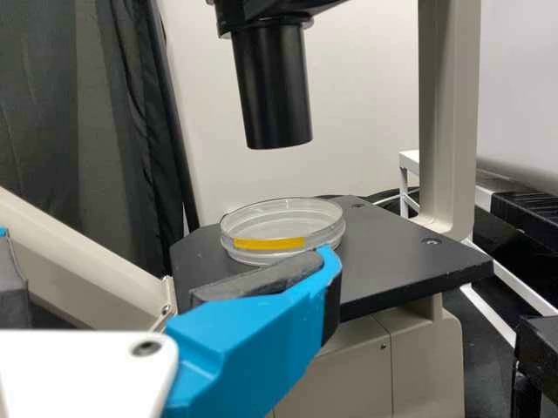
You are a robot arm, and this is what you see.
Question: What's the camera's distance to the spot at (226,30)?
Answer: ~234 millimetres

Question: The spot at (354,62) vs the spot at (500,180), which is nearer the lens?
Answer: the spot at (500,180)

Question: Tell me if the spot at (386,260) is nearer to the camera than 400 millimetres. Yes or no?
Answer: yes

